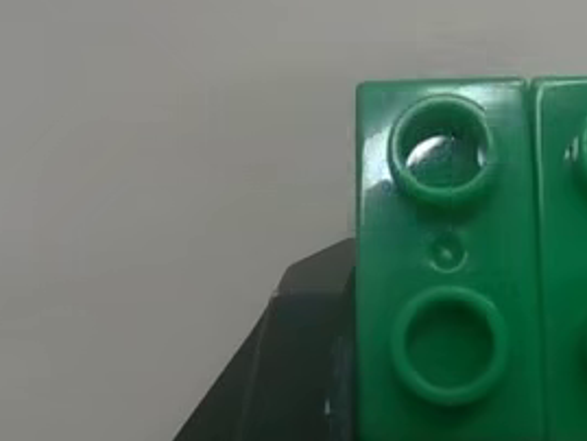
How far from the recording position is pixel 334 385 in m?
0.071

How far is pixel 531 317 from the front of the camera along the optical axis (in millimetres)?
75

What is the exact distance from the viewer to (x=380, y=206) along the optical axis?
0.261 ft

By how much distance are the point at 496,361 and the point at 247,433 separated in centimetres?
2.2

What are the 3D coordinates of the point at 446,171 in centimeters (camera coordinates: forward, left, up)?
(8.0, -1.4, 0.5)

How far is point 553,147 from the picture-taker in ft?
0.253

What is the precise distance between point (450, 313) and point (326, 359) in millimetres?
12

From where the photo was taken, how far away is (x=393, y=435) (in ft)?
0.248

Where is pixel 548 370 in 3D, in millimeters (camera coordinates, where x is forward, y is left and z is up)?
(74, -22, -13)

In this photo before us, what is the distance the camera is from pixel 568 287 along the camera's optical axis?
0.075 metres

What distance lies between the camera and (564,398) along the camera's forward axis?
2.88 inches

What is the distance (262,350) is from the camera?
0.075 m

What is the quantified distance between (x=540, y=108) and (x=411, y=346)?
0.025 meters

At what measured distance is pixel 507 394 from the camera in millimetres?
74

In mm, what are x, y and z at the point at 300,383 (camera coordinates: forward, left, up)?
(70, -1, -13)
